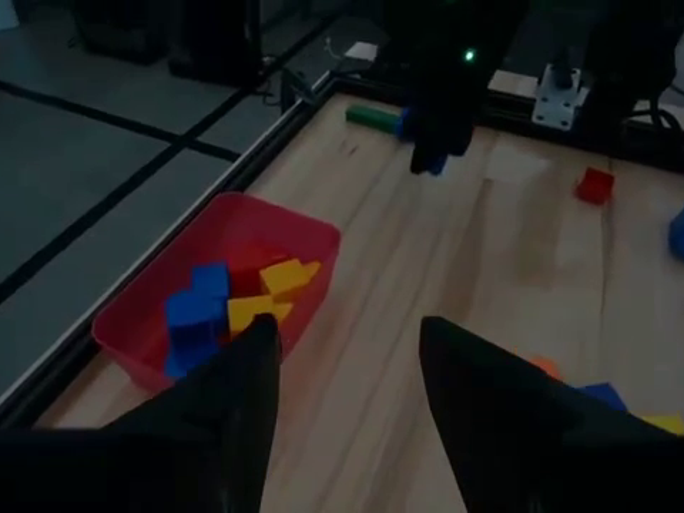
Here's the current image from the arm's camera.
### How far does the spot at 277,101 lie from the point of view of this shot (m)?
Depth: 2.348 m.

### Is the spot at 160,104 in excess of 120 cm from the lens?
yep

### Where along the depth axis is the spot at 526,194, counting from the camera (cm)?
Roughly 55.7 cm from the viewpoint.

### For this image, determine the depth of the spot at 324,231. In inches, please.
Its depth is about 16.0 in.

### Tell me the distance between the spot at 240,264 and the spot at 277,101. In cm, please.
The distance is about 210.2 cm.

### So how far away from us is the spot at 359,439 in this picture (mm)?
It's about 343 mm away.

